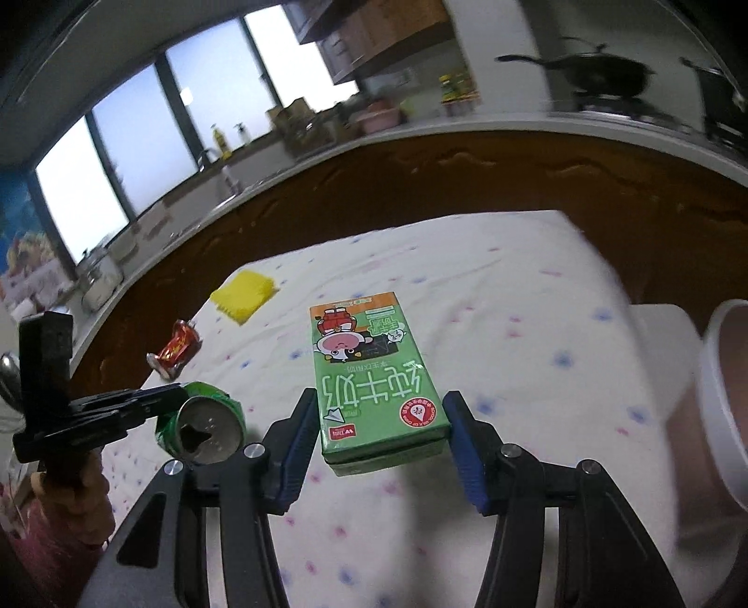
> Does the green milk carton at (x=383, y=416) measure less than 8 cm in width?
Yes.
> relative to the green milk carton at (x=383, y=416), is the red wrapper left or right in the picture?
left
> If someone dragged the red wrapper to the green milk carton at (x=383, y=416), would that drag bring the object closer to the camera or farther from it?
closer
